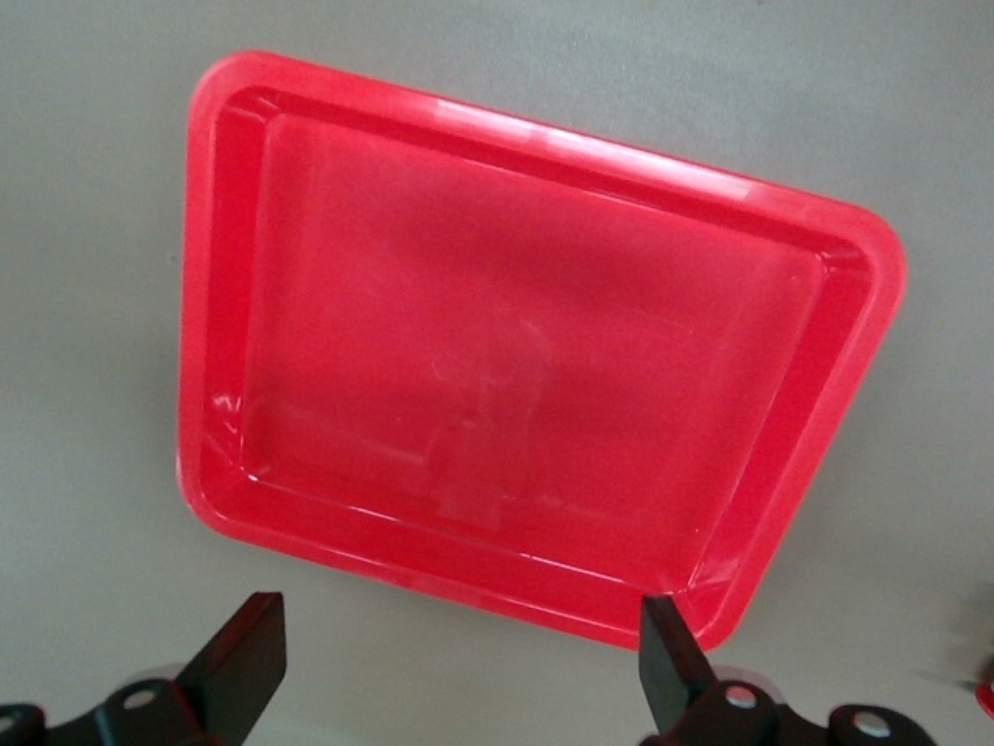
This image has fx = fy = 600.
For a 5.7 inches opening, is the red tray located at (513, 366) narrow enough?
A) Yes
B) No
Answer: B) No
